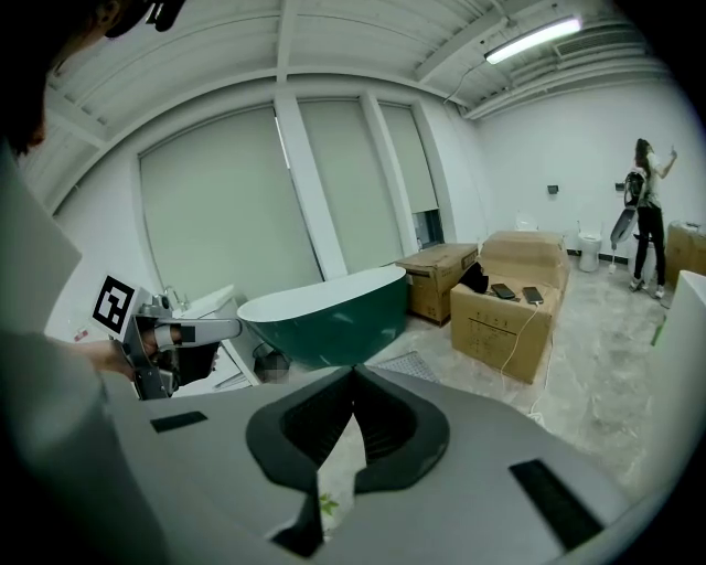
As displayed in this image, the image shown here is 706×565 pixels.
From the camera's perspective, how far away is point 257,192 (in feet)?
4.285

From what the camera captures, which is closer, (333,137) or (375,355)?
(375,355)

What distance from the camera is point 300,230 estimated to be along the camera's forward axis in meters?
1.540

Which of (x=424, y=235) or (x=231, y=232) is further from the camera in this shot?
(x=424, y=235)

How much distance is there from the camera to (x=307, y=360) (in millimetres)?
990

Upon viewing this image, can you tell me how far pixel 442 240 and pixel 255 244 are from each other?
243.7 centimetres

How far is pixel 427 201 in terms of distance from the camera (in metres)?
2.063

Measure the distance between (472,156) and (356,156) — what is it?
2.088 m

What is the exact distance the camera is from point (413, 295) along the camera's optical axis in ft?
4.702

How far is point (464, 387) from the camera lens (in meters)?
0.735

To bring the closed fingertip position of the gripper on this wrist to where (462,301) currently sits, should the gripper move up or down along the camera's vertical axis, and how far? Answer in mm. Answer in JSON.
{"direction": "down", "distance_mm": 54}

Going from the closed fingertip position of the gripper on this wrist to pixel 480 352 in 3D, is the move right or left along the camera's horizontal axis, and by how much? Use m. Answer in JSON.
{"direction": "right", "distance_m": 0.767}

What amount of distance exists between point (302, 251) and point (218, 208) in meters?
0.892

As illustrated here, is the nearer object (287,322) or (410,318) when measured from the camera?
(287,322)

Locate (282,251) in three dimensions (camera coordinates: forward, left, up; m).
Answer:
(1.505, 0.682, 0.303)

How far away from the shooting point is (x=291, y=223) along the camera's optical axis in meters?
1.493

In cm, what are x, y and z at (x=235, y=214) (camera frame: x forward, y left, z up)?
(126.3, 107.6, 61.7)

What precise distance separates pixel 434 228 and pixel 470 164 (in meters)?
1.248

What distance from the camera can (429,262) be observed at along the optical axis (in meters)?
1.247

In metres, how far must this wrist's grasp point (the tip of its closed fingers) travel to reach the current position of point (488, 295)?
0.943

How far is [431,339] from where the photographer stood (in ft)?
3.903

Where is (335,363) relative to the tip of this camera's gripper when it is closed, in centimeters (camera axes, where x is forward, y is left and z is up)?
(94.0, 11.8, -48.5)

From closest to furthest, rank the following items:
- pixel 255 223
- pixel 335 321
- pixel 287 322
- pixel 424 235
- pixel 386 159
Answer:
pixel 287 322
pixel 335 321
pixel 255 223
pixel 386 159
pixel 424 235

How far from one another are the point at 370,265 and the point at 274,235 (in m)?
1.007

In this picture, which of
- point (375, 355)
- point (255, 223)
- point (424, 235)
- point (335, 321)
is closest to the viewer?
point (335, 321)

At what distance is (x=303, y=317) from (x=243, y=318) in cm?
36.4

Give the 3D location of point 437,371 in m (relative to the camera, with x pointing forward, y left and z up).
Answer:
(0.907, -0.514, -0.550)
